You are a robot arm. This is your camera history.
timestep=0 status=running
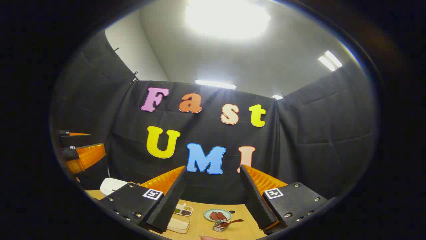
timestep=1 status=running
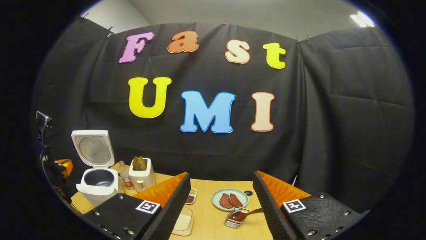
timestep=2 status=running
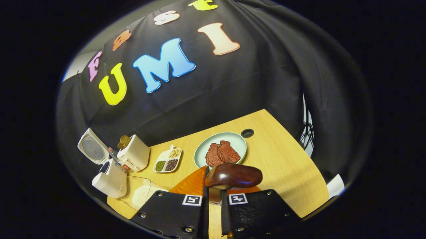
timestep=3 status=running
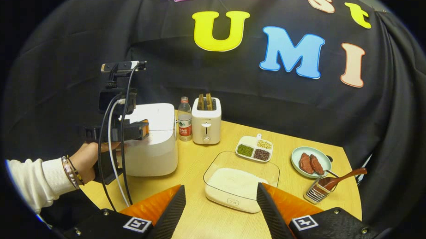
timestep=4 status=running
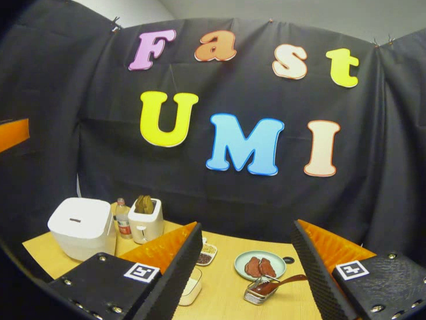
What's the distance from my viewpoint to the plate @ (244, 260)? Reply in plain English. Looking through the camera, the plate @ (244, 260) is about 0.63 m away.
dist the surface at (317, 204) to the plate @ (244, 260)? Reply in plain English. In the real scene, the surface at (317, 204) and the plate @ (244, 260) are separated by 0.47 m, point to point.
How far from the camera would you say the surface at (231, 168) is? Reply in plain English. The distance between the lens and the surface at (231, 168) is 0.88 m.
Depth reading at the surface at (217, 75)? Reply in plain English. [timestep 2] The z-distance from the camera to the surface at (217, 75) is 0.54 m.
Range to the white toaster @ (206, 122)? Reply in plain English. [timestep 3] Along the camera's viewing axis, the white toaster @ (206, 122) is 0.58 m out.
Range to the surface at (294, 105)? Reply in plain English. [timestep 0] The distance from the camera to the surface at (294, 105) is 0.84 m.
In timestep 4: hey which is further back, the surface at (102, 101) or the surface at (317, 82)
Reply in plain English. Looking at the surface at (102, 101) and the surface at (317, 82), the one further back is the surface at (102, 101).
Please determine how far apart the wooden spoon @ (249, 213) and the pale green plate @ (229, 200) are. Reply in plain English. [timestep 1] distance from the wooden spoon @ (249, 213) to the pale green plate @ (229, 200) is roughly 0.20 m
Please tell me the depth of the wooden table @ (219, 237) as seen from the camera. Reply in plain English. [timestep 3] Relative to the camera, the wooden table @ (219, 237) sits at a depth of 0.26 m.
